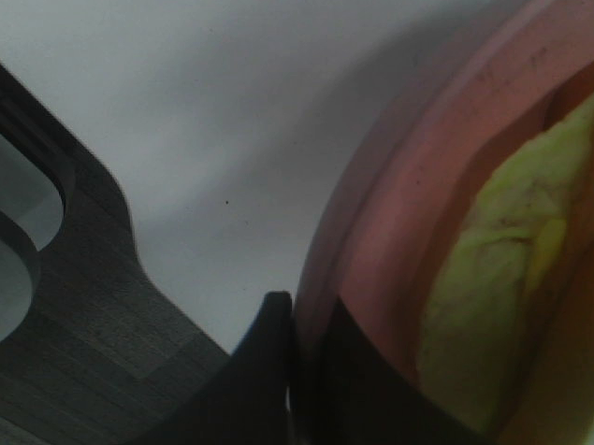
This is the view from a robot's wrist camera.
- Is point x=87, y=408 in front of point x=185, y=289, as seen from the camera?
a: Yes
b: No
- b
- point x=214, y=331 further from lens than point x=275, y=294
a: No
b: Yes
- b
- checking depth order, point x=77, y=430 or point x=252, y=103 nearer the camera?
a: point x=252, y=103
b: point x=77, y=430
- a
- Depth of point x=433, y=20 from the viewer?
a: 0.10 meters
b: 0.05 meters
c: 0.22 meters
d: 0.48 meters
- c
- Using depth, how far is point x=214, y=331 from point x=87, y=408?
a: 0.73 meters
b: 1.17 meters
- b
